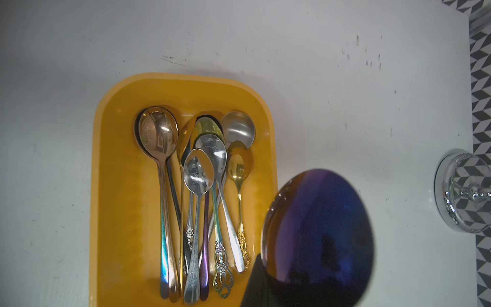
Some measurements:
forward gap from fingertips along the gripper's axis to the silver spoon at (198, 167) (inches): 4.5
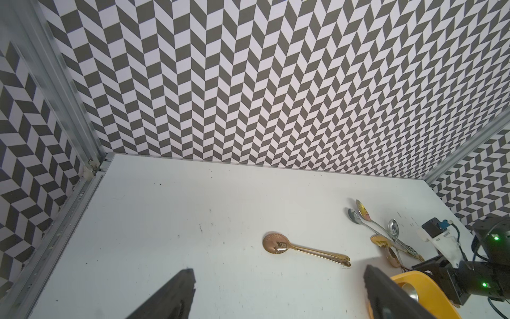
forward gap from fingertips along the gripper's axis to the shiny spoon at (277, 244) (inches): 8.4
